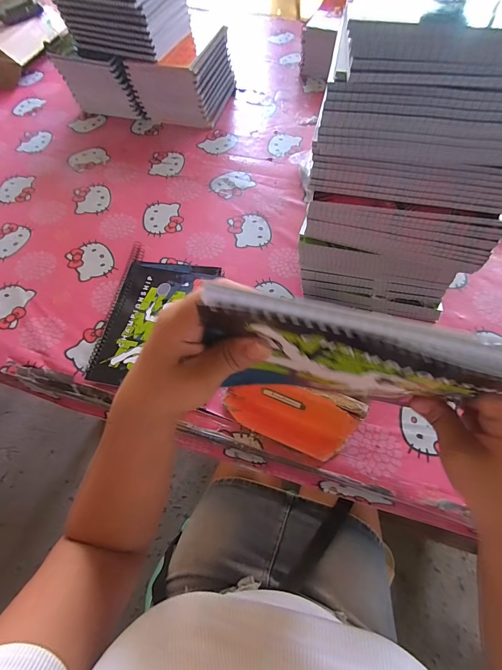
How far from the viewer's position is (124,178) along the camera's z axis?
65.6cm

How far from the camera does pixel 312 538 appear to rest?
484 mm

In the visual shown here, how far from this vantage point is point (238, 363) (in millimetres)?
195

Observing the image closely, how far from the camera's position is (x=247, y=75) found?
180.9cm

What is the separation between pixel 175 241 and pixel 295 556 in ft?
1.742

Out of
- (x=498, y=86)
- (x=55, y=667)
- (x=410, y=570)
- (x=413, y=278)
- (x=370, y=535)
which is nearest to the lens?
(x=55, y=667)

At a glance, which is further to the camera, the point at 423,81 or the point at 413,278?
the point at 413,278

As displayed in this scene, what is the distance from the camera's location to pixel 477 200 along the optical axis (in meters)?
0.314

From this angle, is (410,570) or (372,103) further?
(410,570)

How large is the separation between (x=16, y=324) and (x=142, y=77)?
569 mm

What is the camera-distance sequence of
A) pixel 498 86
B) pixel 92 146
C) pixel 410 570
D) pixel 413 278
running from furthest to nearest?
1. pixel 410 570
2. pixel 92 146
3. pixel 413 278
4. pixel 498 86

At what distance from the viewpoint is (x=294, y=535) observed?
0.490m

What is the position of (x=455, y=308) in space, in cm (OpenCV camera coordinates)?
(30.9, -4.0, 48.5)

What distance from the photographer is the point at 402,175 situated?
31.7 cm

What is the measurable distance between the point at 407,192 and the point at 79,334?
1.527 ft

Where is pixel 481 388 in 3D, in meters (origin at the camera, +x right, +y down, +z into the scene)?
(0.124, 0.029, 0.173)

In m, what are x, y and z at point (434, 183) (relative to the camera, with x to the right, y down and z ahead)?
(0.179, -0.148, 0.314)

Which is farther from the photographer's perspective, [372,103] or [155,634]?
[372,103]

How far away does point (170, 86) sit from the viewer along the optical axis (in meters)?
0.679

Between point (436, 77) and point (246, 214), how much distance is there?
0.377 meters

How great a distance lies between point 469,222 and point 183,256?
1.314 feet

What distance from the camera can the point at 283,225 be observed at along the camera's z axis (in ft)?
1.881

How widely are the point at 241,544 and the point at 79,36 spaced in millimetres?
986
